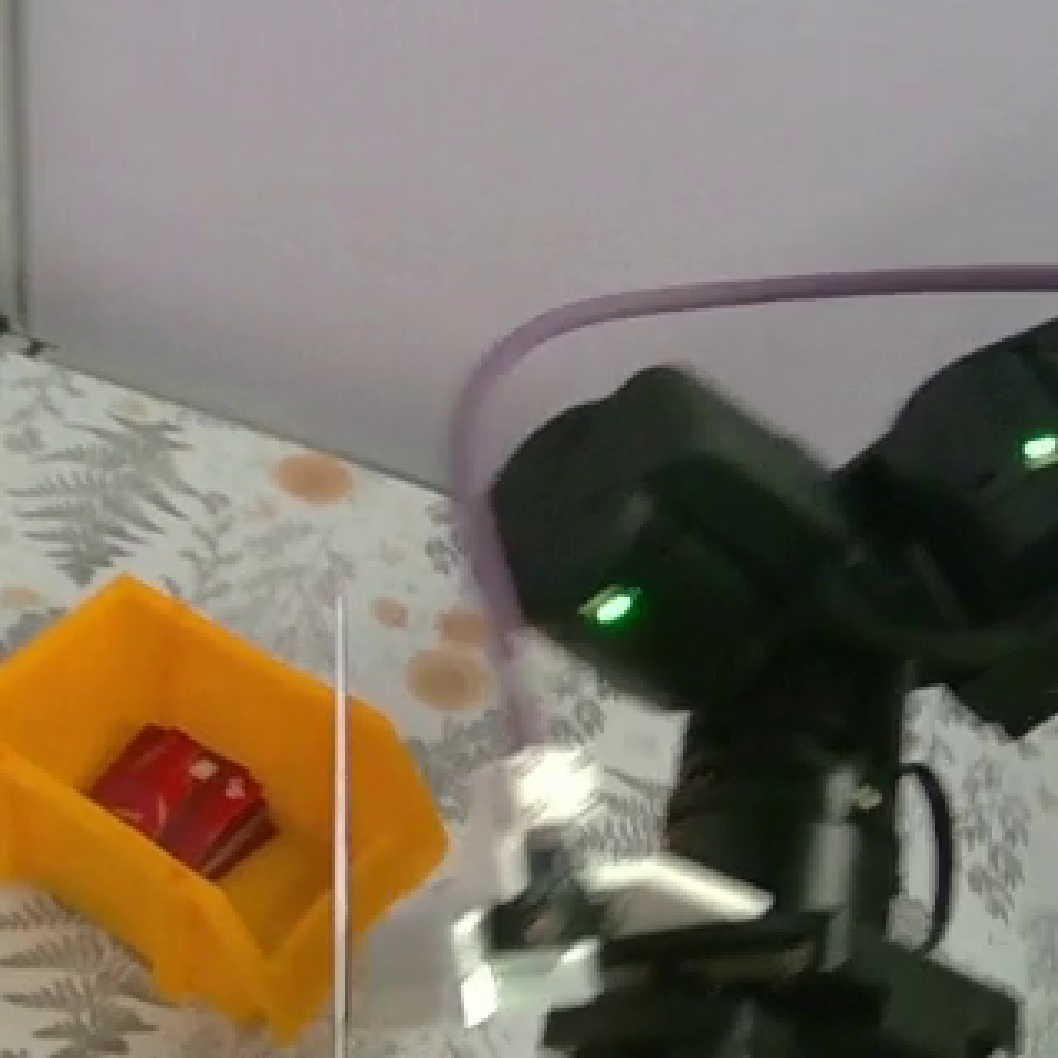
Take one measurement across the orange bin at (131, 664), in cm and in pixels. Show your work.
Physical size: about 12.7 cm
Edges: (91, 913), (273, 660)
Size in the image = sqrt((273 - 91)^2 + (913 - 660)^2) = 312 px
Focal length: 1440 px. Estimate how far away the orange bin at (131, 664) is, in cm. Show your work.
Depth = focal length * physical size / size in the image = 1440 * 12.7 / 312 = 58.6 cm
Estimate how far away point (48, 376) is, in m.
0.878
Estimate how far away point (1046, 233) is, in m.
0.703
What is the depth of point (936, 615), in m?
0.331
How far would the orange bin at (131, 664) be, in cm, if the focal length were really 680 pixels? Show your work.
Depth = focal length * physical size / size in the image = 680 * 12.7 / 312 = 27.7 cm
